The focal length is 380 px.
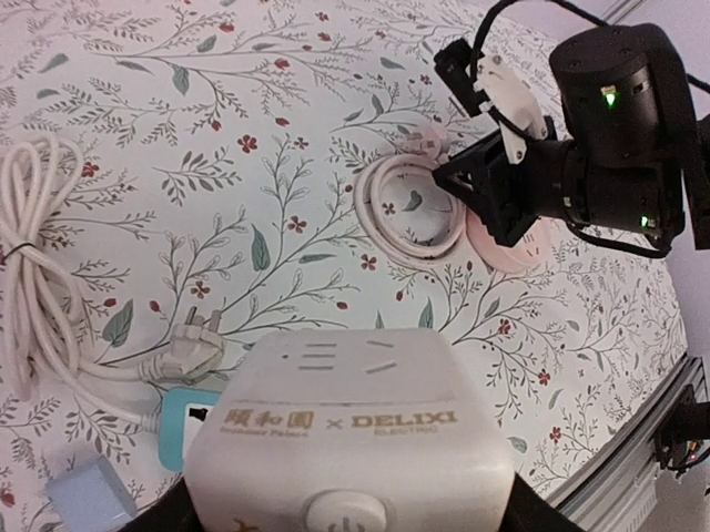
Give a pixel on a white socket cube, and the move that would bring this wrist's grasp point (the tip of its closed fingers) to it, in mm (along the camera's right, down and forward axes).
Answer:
(350, 433), offset (-1, -26, -38)

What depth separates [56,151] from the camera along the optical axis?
195mm

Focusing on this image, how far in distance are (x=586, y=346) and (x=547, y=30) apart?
0.665 metres

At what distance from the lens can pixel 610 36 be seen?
0.139m

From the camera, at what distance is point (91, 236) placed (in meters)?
0.218

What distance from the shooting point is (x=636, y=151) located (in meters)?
0.151

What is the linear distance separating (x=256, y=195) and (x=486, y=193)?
0.166 meters

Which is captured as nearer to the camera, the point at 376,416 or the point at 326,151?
the point at 376,416

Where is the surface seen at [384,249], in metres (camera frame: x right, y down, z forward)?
(0.026, -0.009, 0.305)

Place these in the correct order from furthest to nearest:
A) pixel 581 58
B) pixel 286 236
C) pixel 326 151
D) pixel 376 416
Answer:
pixel 326 151 → pixel 286 236 → pixel 581 58 → pixel 376 416

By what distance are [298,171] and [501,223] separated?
16.1cm

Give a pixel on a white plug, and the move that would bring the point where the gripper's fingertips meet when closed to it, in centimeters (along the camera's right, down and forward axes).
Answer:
(194, 349), offset (-9.0, -0.2, 10.6)

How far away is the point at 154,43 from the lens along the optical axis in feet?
0.924

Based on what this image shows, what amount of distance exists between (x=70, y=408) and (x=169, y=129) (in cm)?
21.6

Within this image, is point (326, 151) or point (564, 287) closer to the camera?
point (326, 151)

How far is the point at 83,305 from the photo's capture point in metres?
0.204

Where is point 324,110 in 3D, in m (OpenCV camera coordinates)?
(-0.025, -0.137, 0.327)

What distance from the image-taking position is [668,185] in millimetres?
161

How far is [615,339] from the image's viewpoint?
0.402 m
